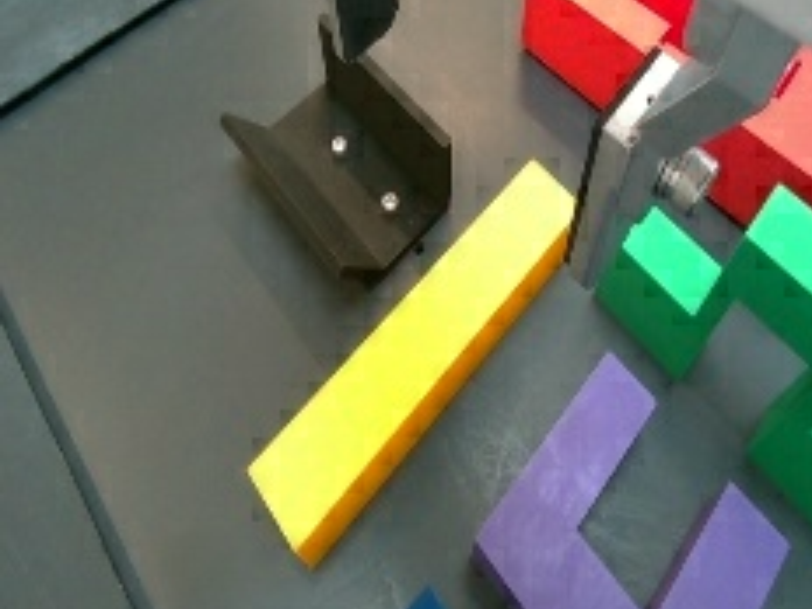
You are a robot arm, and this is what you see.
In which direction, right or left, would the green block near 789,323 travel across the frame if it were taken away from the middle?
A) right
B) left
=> A
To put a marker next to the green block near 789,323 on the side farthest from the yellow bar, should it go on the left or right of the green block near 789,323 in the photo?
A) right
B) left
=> A
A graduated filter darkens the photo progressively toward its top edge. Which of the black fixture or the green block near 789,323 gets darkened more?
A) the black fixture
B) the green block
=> A
